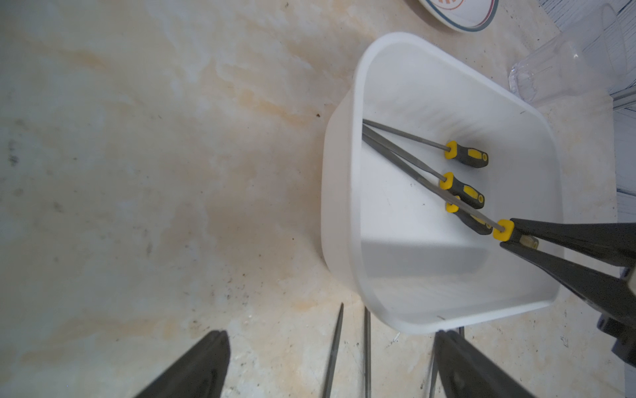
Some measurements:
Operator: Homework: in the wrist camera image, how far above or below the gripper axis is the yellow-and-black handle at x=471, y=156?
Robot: It's 2.7cm up.
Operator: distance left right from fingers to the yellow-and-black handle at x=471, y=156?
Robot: My estimate is 15.3cm to the right.
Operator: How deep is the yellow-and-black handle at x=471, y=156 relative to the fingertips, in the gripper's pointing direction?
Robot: Roughly 16.2cm ahead of the tips.
